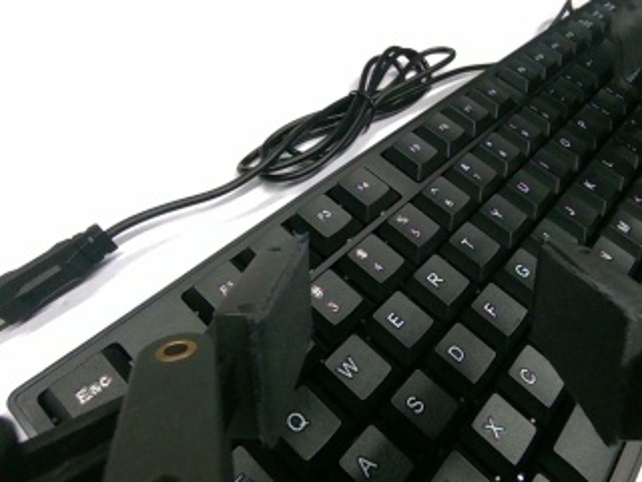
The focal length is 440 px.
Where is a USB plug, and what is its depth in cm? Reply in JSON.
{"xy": [23, 290], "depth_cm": 12.3}
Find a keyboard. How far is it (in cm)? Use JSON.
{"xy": [548, 155], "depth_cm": 17.8}
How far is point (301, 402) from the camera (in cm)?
10.7
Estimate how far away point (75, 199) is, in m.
0.156
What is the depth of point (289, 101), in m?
0.207
